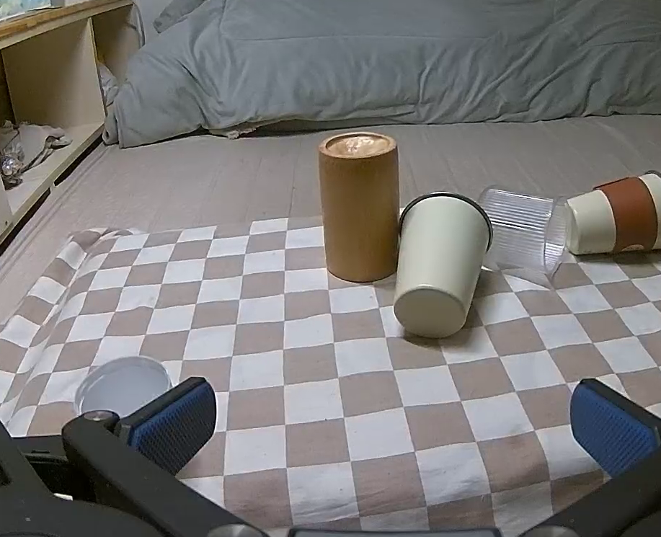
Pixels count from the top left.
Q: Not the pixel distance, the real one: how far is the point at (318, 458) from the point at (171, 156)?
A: 80.9 cm
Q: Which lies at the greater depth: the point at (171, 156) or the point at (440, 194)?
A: the point at (171, 156)
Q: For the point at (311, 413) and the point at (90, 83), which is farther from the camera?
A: the point at (90, 83)
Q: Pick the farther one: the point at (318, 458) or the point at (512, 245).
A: the point at (512, 245)
